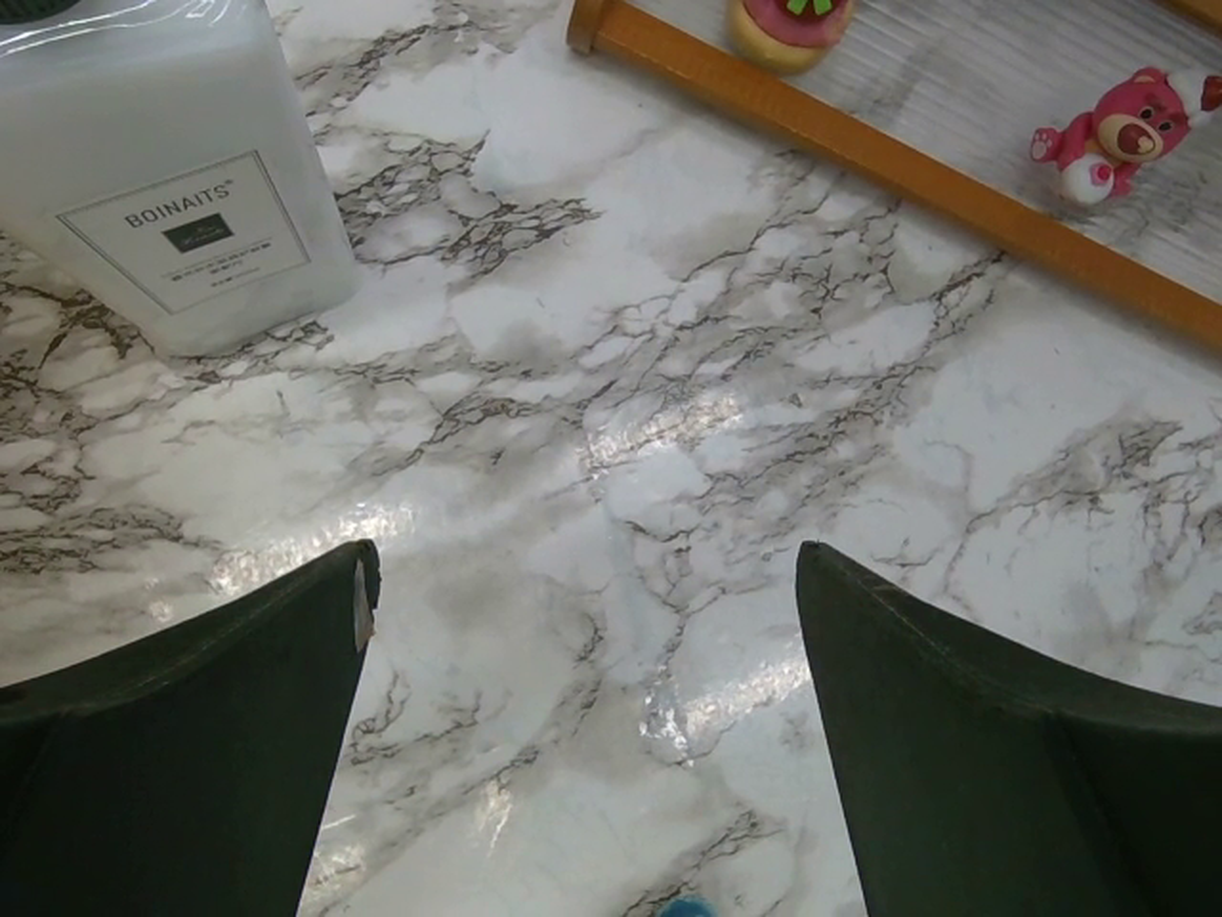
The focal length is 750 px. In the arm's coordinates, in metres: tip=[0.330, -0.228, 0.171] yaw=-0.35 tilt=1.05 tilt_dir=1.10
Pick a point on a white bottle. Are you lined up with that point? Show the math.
White bottle: pixel (163, 176)
Going straight down, the gripper lands at: (518, 578)
Error right in the picture: about -0.096 m
Error up in the picture: about 0.090 m
Picture right, in the arm's axes = (cos(yaw), sin(yaw)) = (cos(-0.35), sin(-0.35)) = (0.939, -0.343)
Picture up, in the arm's axes = (-sin(yaw), cos(yaw)) = (0.343, 0.939)
Move = error right * picture right + error up * picture up = -0.096 * (0.939, -0.343) + 0.090 * (0.343, 0.939) = (-0.059, 0.117) m
Goal = tip + move = (0.330, -0.228) + (-0.059, 0.117) = (0.271, -0.111) m
Length of the move = sqrt((-0.059)^2 + 0.117^2) = 0.131 m
Lined up (within 0.02 m)? 0.131 >= 0.02, so no
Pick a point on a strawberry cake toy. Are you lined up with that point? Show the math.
Strawberry cake toy: pixel (783, 37)
Going straight down, the gripper lands at: (518, 578)
Error right in the picture: about 0.101 m
Error up in the picture: about 0.221 m
Picture right, in the arm's axes = (cos(yaw), sin(yaw)) = (cos(-0.35), sin(-0.35)) = (0.939, -0.343)
Picture up, in the arm's axes = (-sin(yaw), cos(yaw)) = (0.343, 0.939)
Move = error right * picture right + error up * picture up = 0.101 * (0.939, -0.343) + 0.221 * (0.343, 0.939) = (0.171, 0.173) m
Goal = tip + move = (0.330, -0.228) + (0.171, 0.173) = (0.501, -0.055) m
Length of the move = sqrt(0.171^2 + 0.173^2) = 0.243 m
Lined up (within 0.02 m)? 0.243 >= 0.02, so no
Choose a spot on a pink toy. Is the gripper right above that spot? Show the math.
Pink toy: pixel (1138, 123)
Going straight down, the gripper lands at: (518, 578)
Error right in the picture: about 0.247 m
Error up in the picture: about 0.186 m
Picture right, in the arm's axes = (cos(yaw), sin(yaw)) = (cos(-0.35), sin(-0.35)) = (0.939, -0.343)
Picture up, in the arm's axes = (-sin(yaw), cos(yaw)) = (0.343, 0.939)
Move = error right * picture right + error up * picture up = 0.247 * (0.939, -0.343) + 0.186 * (0.343, 0.939) = (0.296, 0.090) m
Goal = tip + move = (0.330, -0.228) + (0.296, 0.090) = (0.626, -0.138) m
Length of the move = sqrt(0.296^2 + 0.090^2) = 0.309 m
Lined up (within 0.02 m)? 0.309 >= 0.02, so no
